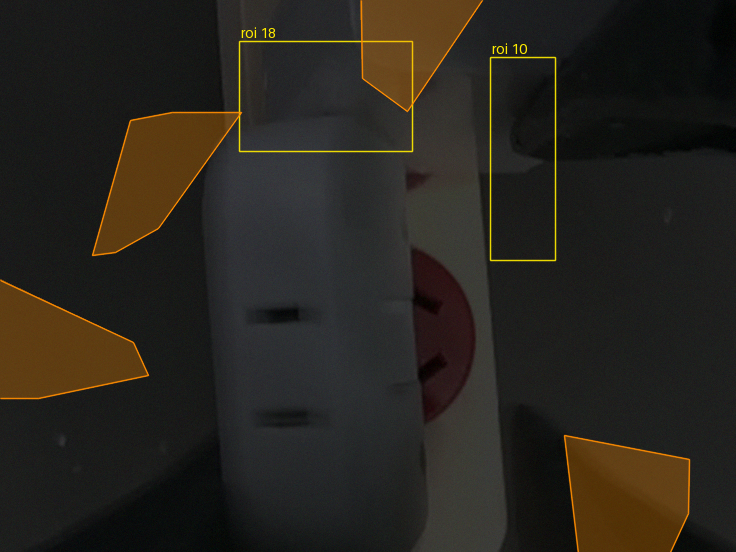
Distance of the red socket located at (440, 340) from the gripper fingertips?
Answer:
about 0.019 m
